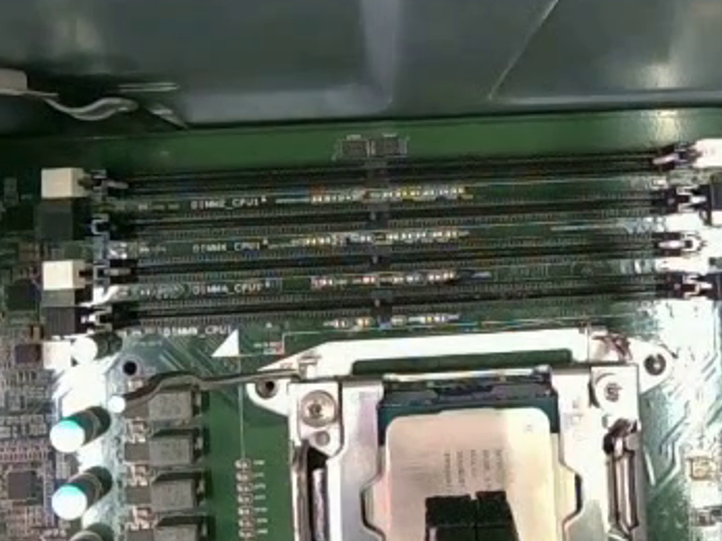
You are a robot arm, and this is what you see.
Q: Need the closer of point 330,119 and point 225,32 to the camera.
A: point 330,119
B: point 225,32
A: B
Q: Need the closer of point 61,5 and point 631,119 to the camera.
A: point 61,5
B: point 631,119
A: A
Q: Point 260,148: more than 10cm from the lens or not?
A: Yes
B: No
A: A
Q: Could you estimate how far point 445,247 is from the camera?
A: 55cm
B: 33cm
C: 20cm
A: C
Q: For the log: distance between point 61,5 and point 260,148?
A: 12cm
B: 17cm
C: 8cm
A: C
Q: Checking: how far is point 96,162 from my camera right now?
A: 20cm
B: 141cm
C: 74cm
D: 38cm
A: A
